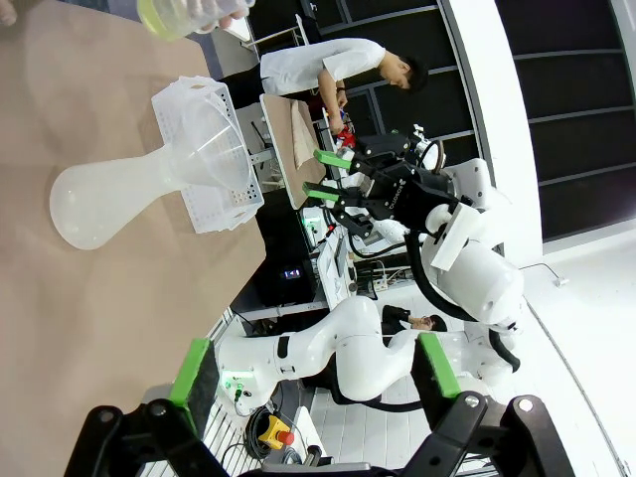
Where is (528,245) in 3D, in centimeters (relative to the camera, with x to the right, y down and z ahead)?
(286.5, 1.3, 431.3)

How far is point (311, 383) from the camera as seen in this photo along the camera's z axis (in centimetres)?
337.9

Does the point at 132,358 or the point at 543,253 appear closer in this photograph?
the point at 132,358

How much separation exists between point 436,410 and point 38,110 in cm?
47.9

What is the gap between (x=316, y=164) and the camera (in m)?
2.457

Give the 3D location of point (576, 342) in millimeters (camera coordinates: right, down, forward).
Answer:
(2499, 937, 2734)

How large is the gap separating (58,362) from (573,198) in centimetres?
536.4

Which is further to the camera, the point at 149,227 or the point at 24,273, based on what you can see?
the point at 149,227

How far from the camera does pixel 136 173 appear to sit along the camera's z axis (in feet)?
1.033

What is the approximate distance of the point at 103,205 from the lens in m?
0.329

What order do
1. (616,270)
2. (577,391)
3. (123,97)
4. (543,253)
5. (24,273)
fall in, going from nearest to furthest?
(24,273), (123,97), (577,391), (616,270), (543,253)

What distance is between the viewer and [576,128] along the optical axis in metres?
3.660

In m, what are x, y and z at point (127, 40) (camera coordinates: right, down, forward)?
(-0.336, -0.363, 0.502)

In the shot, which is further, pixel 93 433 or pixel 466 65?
pixel 466 65

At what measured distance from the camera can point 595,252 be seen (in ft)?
12.703

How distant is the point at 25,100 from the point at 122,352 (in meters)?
0.332

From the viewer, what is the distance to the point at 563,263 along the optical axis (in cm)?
398.6

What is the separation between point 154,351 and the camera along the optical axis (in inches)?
17.85

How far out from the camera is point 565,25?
10.354ft

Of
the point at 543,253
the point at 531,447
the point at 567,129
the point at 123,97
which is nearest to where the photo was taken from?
the point at 531,447

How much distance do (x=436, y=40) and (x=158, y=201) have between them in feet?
14.748

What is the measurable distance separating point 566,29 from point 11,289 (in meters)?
5.340

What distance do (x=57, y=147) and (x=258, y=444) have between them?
885 millimetres
